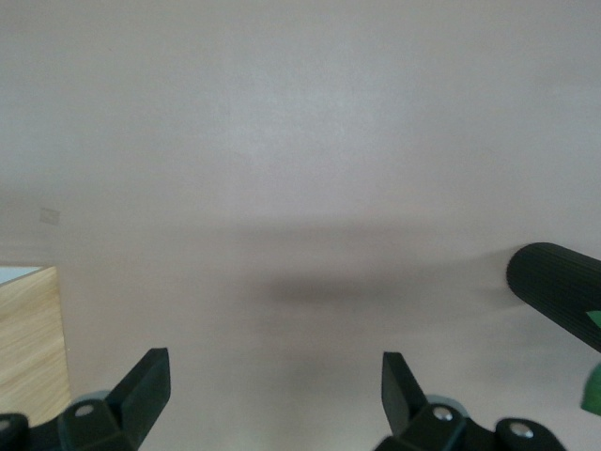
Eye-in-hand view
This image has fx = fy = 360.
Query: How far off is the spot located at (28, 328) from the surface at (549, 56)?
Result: 80.7 cm
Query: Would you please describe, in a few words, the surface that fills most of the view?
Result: A plain, pale, slightly shiny surface
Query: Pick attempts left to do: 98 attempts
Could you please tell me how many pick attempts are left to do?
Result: 98 attempts
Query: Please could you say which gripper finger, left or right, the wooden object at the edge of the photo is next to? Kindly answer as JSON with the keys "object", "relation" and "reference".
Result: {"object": "wooden object", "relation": "next to", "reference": "left gripper finger"}
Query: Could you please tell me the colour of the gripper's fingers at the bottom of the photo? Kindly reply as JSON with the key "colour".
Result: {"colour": "black"}
